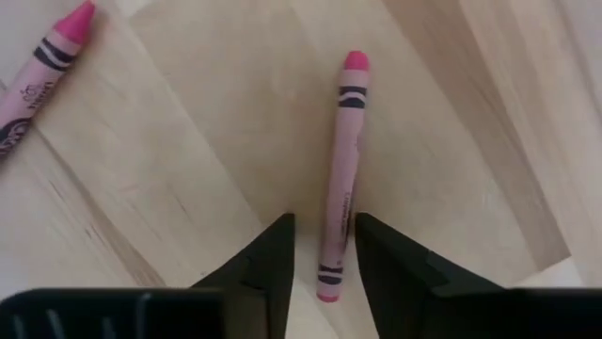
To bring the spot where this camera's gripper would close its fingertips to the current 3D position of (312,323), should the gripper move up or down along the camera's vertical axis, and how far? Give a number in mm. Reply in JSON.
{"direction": "down", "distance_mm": 39}

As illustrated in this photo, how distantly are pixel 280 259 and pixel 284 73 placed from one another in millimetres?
57

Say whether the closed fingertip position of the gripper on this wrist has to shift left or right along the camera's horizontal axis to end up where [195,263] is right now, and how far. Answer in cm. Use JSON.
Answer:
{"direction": "left", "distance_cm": 4.8}

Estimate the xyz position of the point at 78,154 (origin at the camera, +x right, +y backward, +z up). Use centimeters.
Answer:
(-7.5, -10.2, 0.5)

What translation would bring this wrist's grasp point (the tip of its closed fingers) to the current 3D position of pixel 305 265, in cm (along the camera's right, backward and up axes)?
(-0.9, 0.0, -1.5)

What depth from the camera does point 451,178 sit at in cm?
10.4

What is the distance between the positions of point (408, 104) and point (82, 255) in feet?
0.41

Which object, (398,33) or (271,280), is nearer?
(271,280)

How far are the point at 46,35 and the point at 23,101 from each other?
0.86 inches

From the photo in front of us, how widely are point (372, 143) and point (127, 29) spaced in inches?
3.39

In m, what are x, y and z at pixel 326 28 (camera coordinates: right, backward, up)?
(0.008, -0.095, 0.044)

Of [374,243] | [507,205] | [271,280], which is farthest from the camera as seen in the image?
[507,205]

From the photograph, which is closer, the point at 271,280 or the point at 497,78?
the point at 271,280

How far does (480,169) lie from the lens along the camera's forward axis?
10.3cm

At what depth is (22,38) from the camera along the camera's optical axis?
9.5 centimetres

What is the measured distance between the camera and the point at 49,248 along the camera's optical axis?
0.355ft

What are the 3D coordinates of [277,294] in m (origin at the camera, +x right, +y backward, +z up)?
(-0.005, -0.069, -0.028)

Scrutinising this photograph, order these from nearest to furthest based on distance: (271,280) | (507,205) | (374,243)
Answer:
1. (271,280)
2. (374,243)
3. (507,205)

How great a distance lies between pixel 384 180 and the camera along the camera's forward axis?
104mm

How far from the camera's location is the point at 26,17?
0.09m

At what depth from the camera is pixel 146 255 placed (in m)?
0.11

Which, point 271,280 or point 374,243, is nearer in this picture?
point 271,280

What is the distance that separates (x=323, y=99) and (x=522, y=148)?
6.9 cm

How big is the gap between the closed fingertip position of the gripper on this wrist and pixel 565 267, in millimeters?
88

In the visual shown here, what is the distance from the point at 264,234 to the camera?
86 millimetres

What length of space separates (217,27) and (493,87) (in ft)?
0.30

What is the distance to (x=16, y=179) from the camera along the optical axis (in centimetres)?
10.4
